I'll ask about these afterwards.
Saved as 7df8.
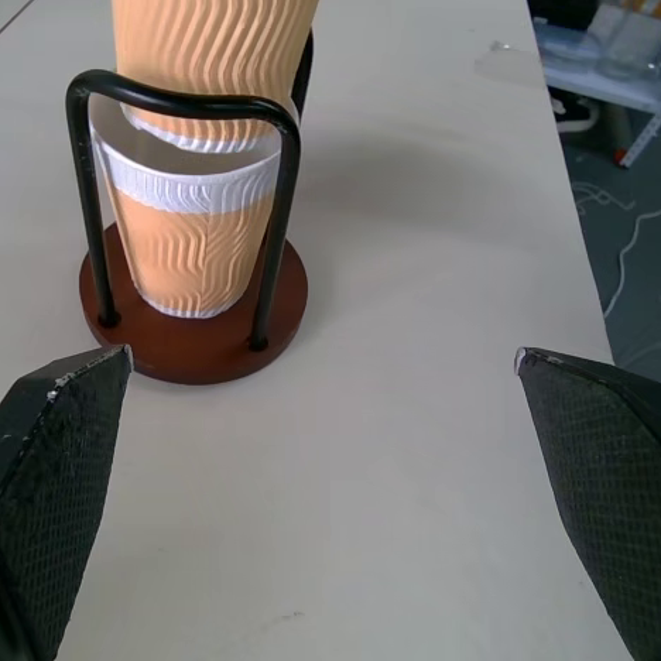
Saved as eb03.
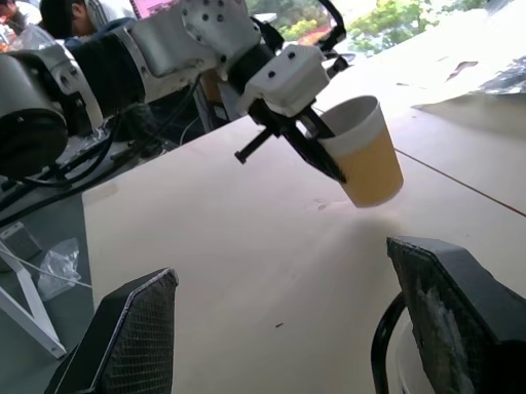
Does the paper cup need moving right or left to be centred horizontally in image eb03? left
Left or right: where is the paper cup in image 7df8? left
